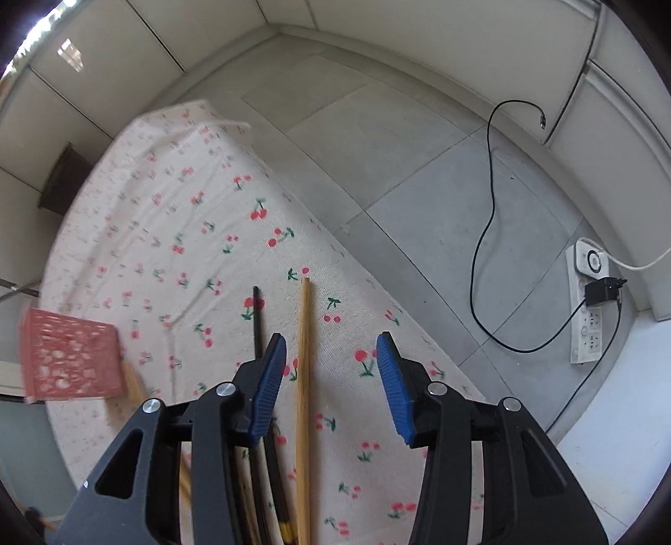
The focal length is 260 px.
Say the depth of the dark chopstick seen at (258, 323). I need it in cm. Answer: 14.7cm
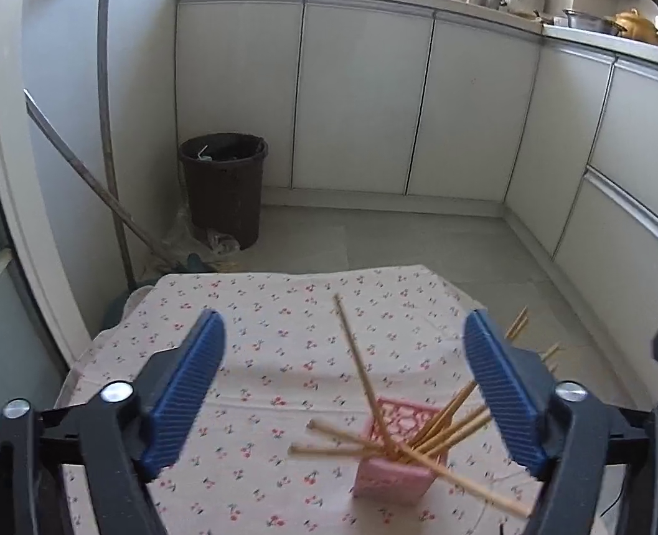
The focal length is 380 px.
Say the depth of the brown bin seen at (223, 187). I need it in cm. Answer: 98.2cm
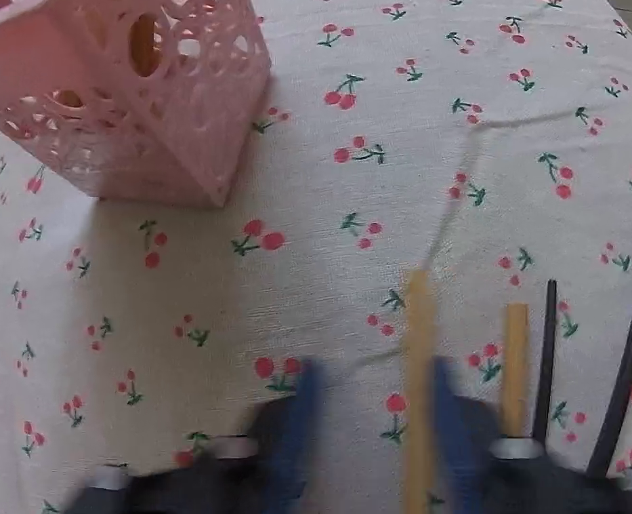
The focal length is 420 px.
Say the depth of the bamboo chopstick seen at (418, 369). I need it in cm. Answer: 12.1cm
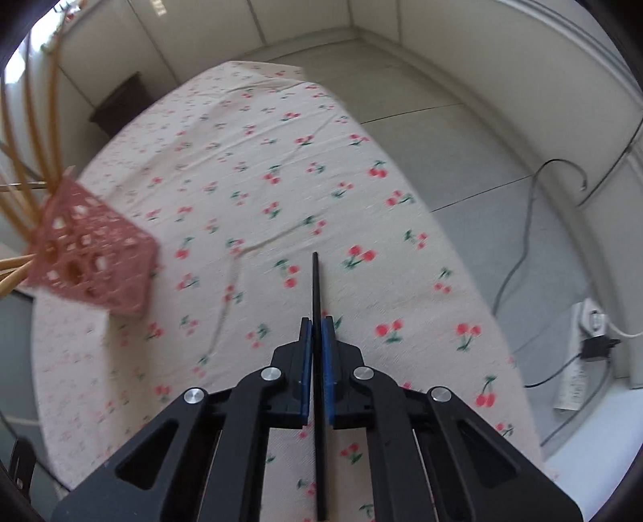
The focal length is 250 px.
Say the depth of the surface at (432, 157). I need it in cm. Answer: 46.6cm
